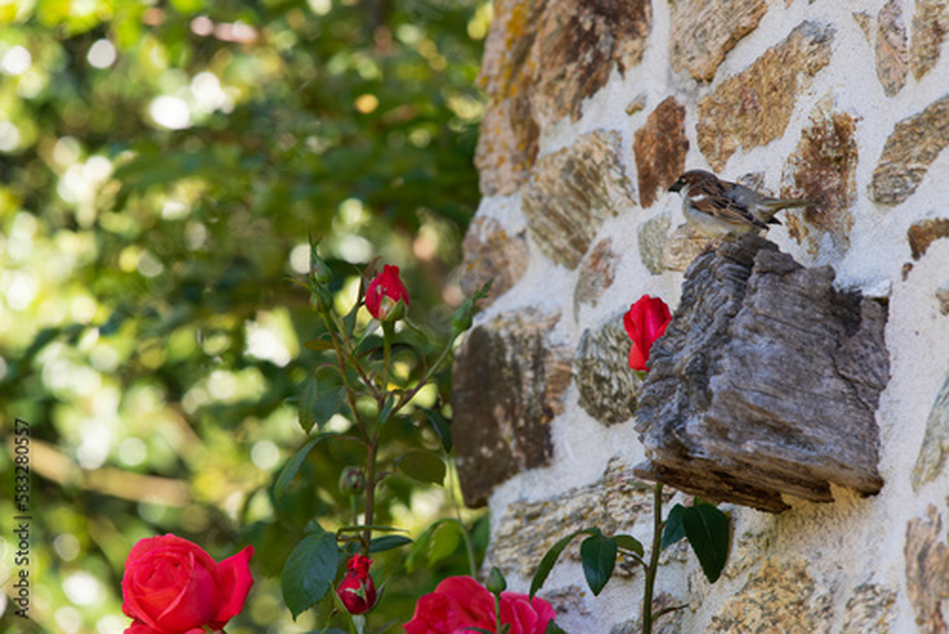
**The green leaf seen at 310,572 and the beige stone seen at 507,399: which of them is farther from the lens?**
The beige stone, it's more distant.

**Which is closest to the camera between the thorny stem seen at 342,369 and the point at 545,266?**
Going with the thorny stem seen at 342,369.

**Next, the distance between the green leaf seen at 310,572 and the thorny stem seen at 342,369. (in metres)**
Around 0.18 m.

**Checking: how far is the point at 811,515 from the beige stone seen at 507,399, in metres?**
About 0.53 m, straight-line.

